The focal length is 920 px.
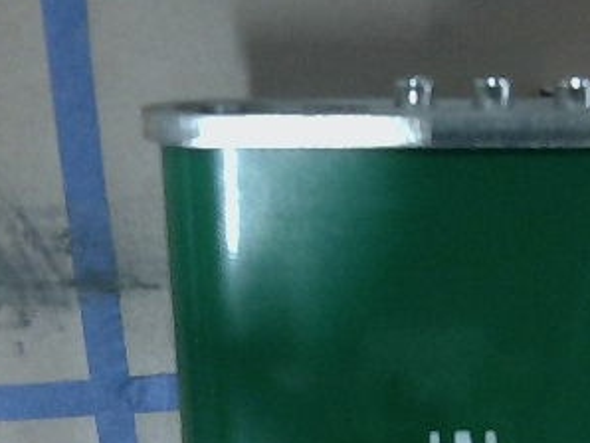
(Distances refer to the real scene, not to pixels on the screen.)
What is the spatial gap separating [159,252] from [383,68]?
0.073 metres

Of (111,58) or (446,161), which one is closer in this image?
(446,161)

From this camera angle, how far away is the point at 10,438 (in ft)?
0.821

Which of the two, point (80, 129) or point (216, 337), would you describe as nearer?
point (216, 337)

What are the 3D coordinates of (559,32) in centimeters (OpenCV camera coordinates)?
(6.4, -4.6, 22.0)

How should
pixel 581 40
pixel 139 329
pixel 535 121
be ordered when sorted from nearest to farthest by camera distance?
pixel 535 121, pixel 581 40, pixel 139 329

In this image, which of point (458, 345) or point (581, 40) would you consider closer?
point (458, 345)

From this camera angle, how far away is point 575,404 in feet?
0.560

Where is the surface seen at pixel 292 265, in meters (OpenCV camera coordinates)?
(0.000, 0.008, 0.166)

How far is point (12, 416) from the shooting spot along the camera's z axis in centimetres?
24.9

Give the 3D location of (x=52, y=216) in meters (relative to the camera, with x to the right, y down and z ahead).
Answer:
(-0.060, -0.001, 0.236)

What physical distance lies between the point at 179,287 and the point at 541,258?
0.067 m

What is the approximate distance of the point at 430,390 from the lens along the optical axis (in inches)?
6.74

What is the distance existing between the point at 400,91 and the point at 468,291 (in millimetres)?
70

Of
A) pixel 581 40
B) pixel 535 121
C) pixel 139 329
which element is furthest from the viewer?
pixel 139 329

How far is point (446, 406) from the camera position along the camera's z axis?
0.172 metres

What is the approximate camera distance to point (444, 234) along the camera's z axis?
0.540ft

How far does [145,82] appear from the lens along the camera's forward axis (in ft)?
0.747

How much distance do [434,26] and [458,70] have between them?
0.012m

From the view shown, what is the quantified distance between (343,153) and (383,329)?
0.111 feet

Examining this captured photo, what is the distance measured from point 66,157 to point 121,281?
0.110 ft

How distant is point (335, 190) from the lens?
0.163 meters

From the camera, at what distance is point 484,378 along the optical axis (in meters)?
0.170
